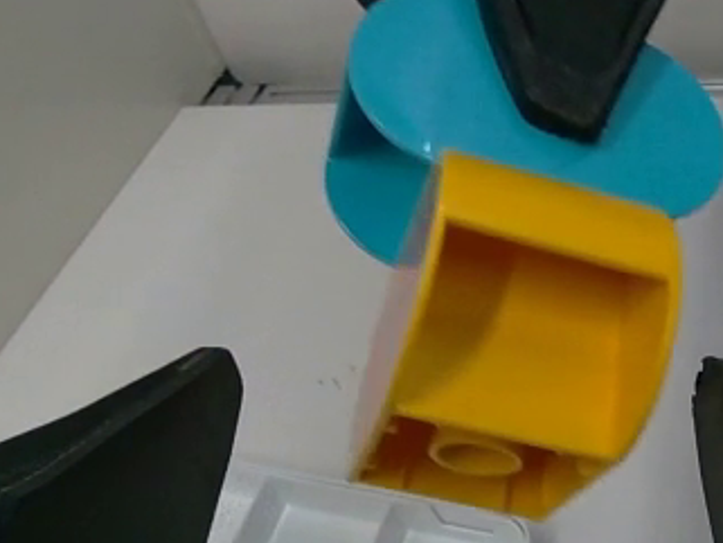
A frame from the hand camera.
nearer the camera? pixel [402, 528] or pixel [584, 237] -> pixel [584, 237]
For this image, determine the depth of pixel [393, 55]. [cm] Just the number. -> 13.9
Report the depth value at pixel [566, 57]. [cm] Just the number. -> 13.6
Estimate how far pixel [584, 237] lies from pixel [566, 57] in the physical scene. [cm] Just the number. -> 4.1
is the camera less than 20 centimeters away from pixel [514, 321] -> Yes.
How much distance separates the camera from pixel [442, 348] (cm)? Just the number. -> 11.3
